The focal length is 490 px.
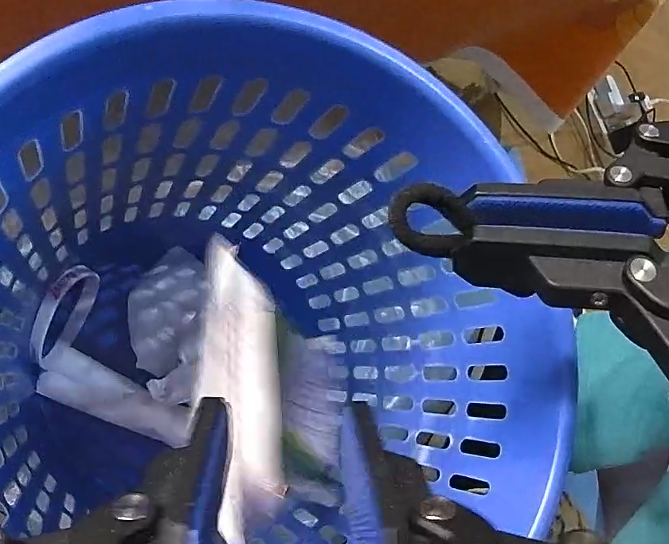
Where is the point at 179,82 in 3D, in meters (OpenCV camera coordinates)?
(-0.053, -0.067, 0.159)

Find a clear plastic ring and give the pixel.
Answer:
[66, 313]

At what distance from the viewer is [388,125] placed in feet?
0.626

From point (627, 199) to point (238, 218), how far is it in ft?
0.762

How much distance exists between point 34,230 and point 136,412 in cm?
15.8

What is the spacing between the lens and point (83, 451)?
0.284 meters

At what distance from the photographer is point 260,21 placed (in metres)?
0.142

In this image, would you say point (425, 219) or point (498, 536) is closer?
point (498, 536)

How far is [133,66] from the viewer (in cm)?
13.7

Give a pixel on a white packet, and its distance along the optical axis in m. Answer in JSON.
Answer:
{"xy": [241, 377], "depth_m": 0.157}

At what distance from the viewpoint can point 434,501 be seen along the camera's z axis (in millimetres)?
80

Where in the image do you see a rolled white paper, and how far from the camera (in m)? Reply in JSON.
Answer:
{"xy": [114, 397], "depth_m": 0.298}

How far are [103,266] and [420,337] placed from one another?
21.8cm

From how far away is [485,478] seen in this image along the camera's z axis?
19.8cm

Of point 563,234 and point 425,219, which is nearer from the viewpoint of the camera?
point 563,234

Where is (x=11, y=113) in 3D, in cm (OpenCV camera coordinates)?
(-8.8, -4.6, 11.0)

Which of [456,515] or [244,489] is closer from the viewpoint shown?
[456,515]

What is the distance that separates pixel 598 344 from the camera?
14.32 inches

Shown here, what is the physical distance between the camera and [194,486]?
83 millimetres

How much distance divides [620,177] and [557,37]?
34.0 centimetres
